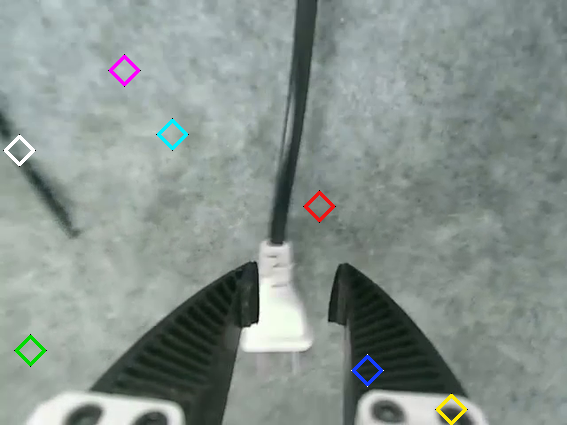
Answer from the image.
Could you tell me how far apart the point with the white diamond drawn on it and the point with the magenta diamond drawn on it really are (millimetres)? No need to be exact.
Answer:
Roughly 42 millimeters in a straight line.
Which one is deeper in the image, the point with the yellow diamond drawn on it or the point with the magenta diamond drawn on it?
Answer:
It's the point with the magenta diamond drawn on it.
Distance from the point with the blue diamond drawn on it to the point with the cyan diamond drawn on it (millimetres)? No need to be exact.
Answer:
They're about 88 millimeters apart.
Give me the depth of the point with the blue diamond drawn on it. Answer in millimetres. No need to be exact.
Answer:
Close to 85 millimeters.
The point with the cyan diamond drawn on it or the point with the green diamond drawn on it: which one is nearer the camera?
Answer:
It's the point with the cyan diamond drawn on it.
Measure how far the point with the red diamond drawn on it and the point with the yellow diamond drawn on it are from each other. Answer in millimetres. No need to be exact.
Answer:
About 75 millimeters apart.
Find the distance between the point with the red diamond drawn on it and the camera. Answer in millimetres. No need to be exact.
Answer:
Roughly 135 millimeters.
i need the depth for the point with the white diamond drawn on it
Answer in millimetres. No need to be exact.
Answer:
About 123 millimeters from the camera.
